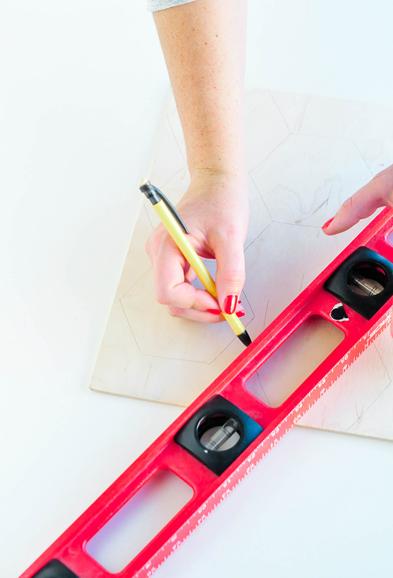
**Question:** how long is the yellow pencil
A: 140mm
B: 66mm
C: 45mm
D: 96mm
**Answer:** A

**Question:** How wide is the yellow pencil, for grasping purposes in mm?
**Answer:** 9mm

**Question:** Estimate the camera's range to the yellow pencil.
A: 270mm
B: 562mm
**Answer:** B

